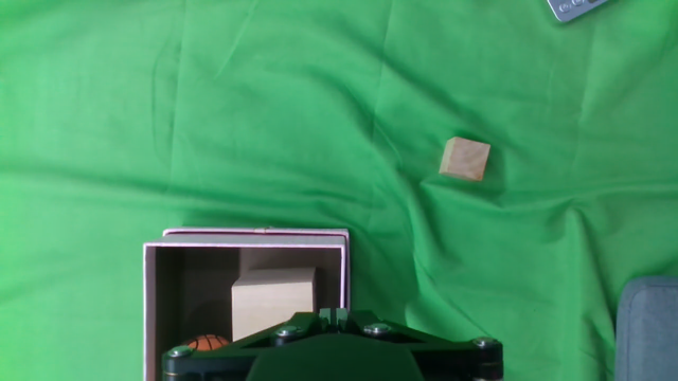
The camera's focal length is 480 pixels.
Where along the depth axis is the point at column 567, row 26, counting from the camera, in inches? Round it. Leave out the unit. 17
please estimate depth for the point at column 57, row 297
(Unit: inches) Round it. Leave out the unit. 17
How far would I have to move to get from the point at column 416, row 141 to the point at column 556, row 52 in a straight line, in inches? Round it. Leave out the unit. 6
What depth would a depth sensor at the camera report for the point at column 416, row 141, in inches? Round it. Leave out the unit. 17
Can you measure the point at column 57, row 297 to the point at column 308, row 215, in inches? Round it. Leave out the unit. 9
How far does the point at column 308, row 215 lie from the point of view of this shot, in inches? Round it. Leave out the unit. 17
